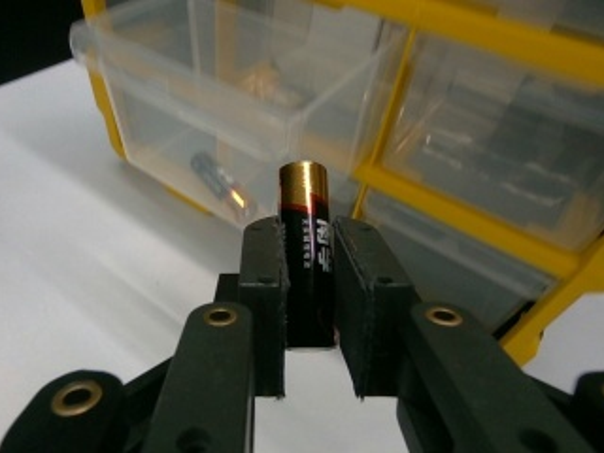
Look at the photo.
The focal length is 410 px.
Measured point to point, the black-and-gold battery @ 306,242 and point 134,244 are 28.2cm apart.
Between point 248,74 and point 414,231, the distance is 13.6cm.
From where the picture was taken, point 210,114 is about 15.3cm away.
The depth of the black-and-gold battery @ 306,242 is 9.9cm.
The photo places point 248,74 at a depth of 23.1cm.
